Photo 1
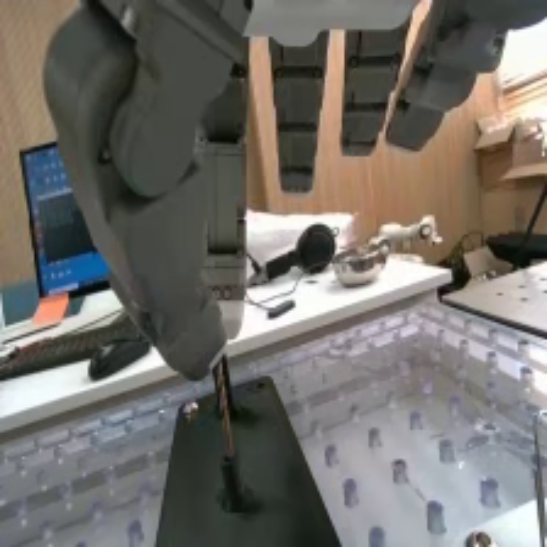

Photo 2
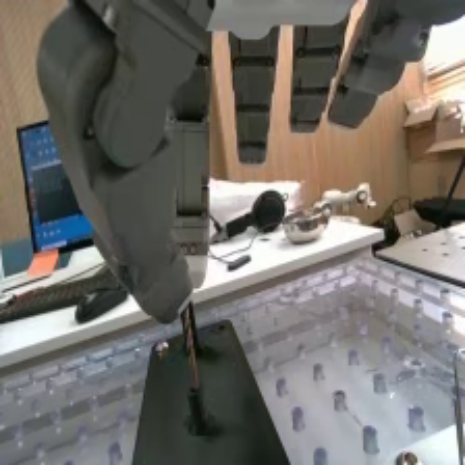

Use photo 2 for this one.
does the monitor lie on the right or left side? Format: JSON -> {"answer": "left"}
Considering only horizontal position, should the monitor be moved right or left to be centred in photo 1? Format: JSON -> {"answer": "right"}
